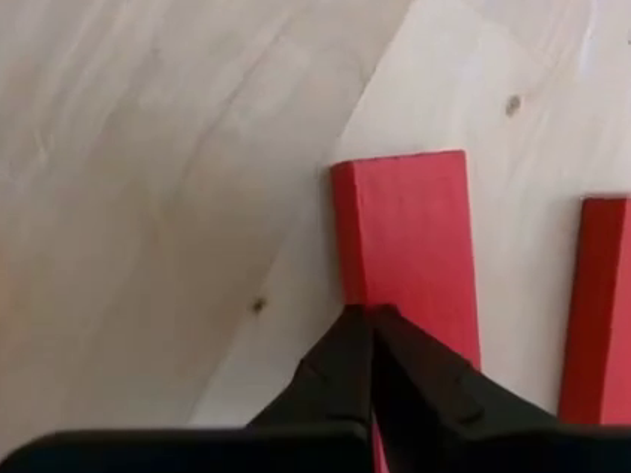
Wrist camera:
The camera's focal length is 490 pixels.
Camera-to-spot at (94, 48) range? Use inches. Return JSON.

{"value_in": 3.4}

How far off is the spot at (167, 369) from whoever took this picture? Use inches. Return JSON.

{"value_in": 3.8}

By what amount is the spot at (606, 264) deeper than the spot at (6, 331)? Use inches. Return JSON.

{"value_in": 0.9}

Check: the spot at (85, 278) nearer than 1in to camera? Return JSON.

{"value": false}

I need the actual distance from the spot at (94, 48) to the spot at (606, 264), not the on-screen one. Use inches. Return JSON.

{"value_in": 4.6}

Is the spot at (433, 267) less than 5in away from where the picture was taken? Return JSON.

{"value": true}

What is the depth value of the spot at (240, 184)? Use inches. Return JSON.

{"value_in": 3.7}

